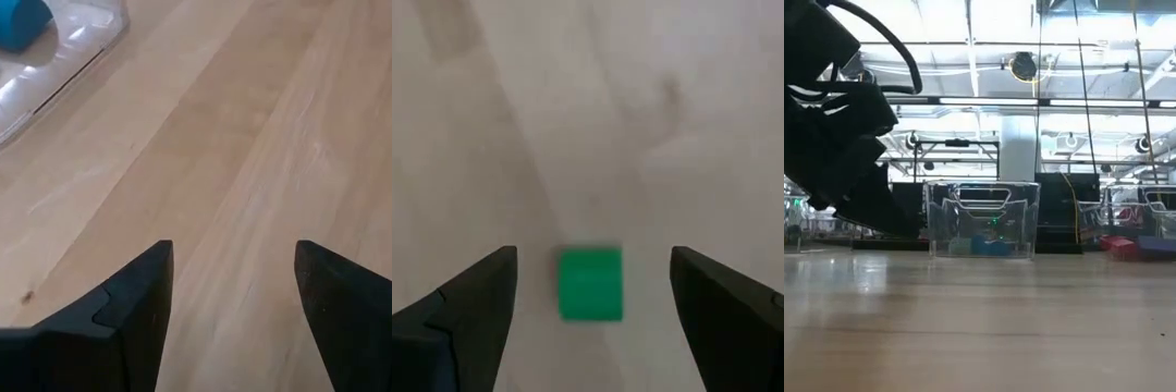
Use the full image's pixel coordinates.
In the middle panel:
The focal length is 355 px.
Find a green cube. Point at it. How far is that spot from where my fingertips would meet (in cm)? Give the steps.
Where the fingertips would meet: at (595, 259), depth ~ 10.9 cm
Green cube: at (589, 284), depth ~ 16.8 cm
Ahead = object depth - fingertip depth = 16.8 - 10.9 = 5.9 cm
Right of the fingertips ~ 0.3 cm
Down from the fingertips ~ 2.2 cm
Distance = sqrt(ahead**2 + right**2 + down**2) = sqrt(5.9**2 + 0.3**2 + 2.2**2) = 6.3 cm
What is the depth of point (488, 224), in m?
0.190
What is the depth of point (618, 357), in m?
0.194
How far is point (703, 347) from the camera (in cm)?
8.6
